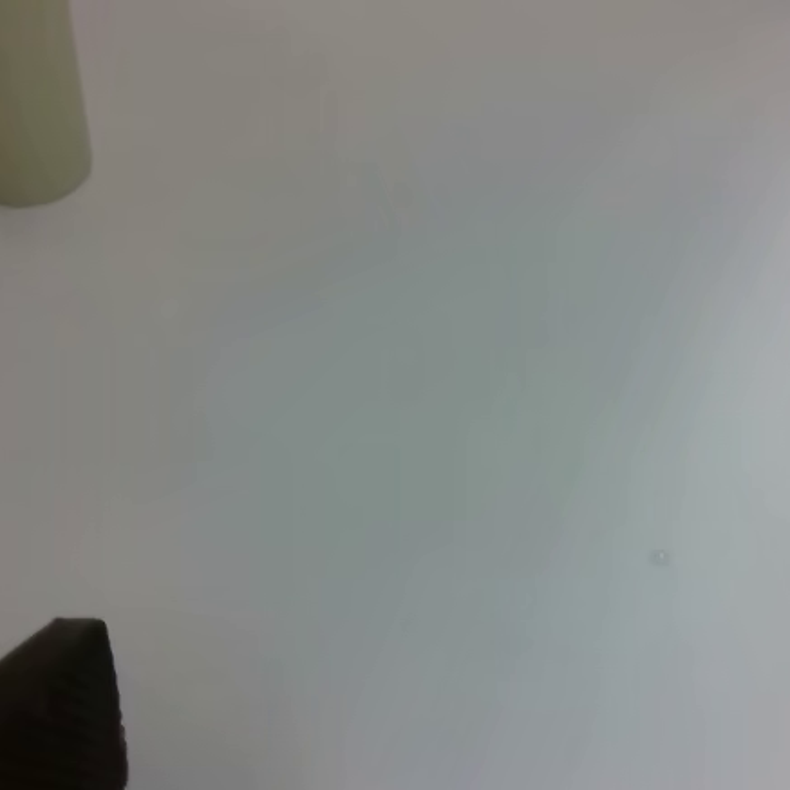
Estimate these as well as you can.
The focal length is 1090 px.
- How far is the pale green cup at x=4, y=102 in front of your fingers, counting only the direction they point, in mm? Digits only.
= 336
- Before grasping, in my camera's picture, do I need to go up or down to point straight at the pale green cup at x=4, y=102?
= up
- To center the gripper on the pale green cup at x=4, y=102, go left or right?
= left
